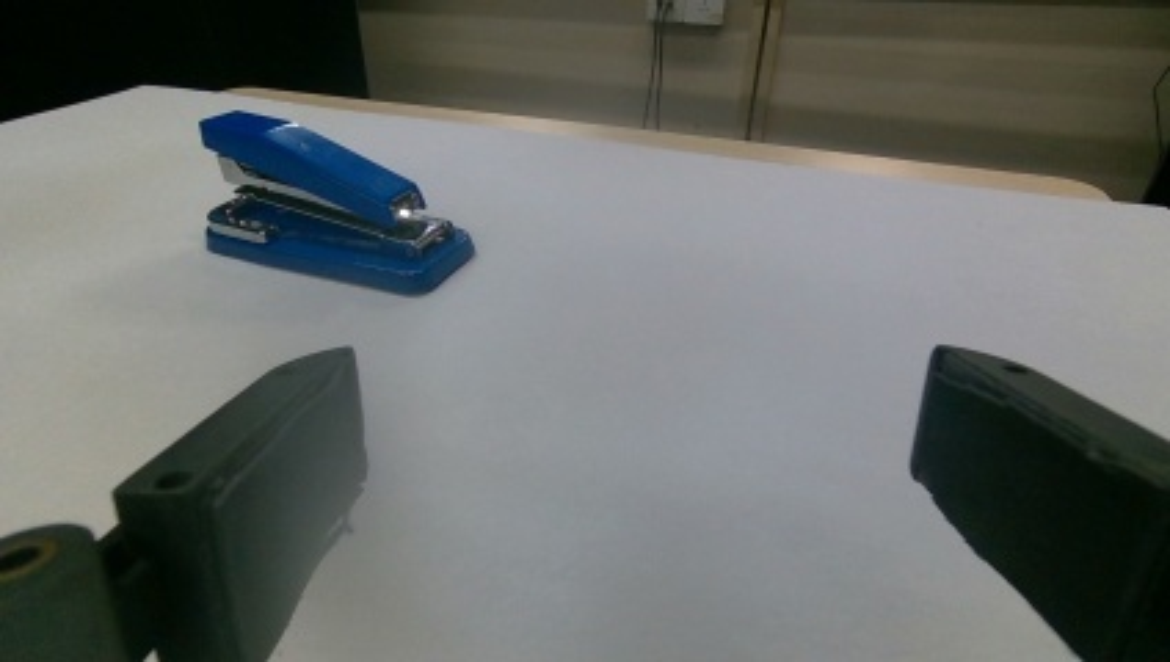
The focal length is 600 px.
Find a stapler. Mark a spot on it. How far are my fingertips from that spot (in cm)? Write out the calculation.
Where the fingertips would meet: at (631, 365), depth ≈ 11.2 cm
Stapler: at (324, 216), depth ≈ 27.4 cm
Forward = object depth - fingertip depth = 27.4 - 11.2 = 16.2 cm
Right of the fingertips ≈ -12.8 cm
Down from the fingertips ≈ -5.9 cm
Distance = √(forward² + right² + down²) = √(16.2² + (-12.8)² + (-5.9)²) = 21.5 cm
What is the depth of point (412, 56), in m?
1.550
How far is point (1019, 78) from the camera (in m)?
1.224
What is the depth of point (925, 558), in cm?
15.5
